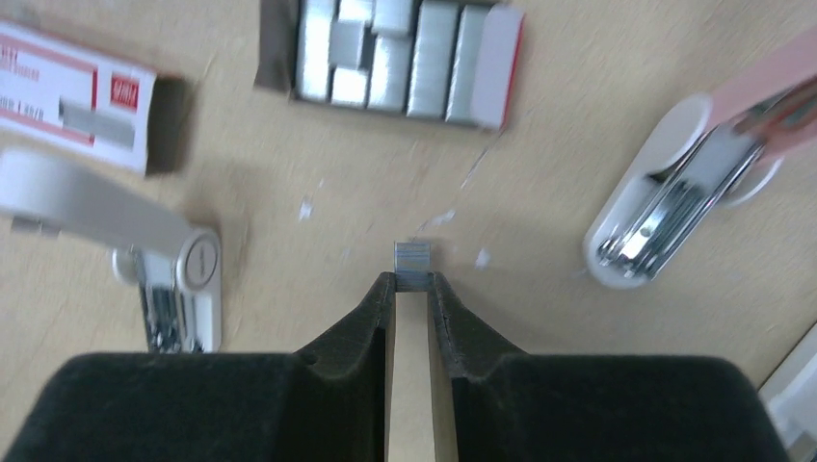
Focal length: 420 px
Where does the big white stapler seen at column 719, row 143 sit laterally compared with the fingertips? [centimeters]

9.0 centimeters to the right

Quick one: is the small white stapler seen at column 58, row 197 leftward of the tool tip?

Yes

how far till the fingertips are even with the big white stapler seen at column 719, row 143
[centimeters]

About 1.6 centimeters

